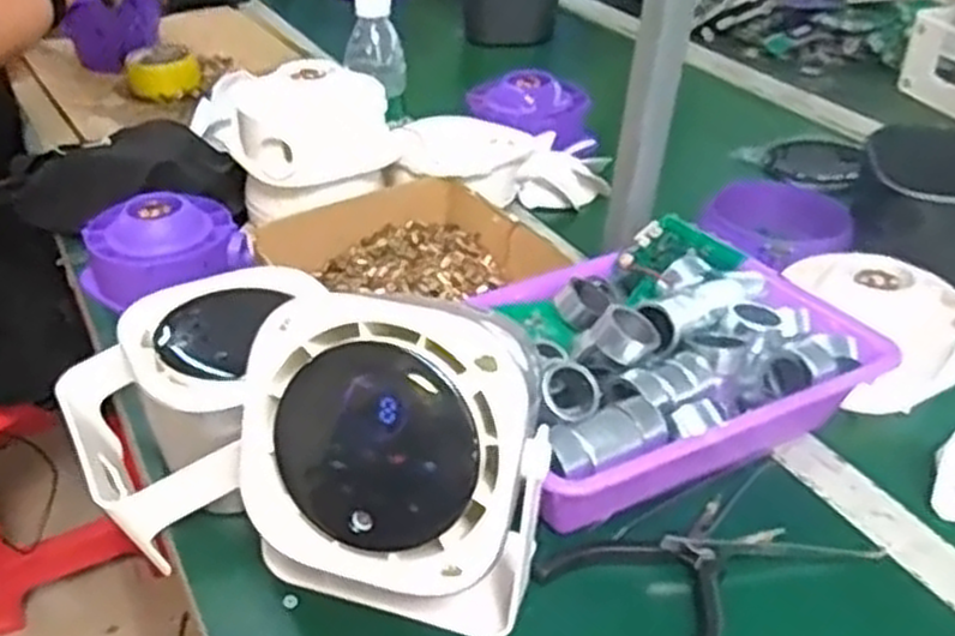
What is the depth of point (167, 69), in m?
1.158
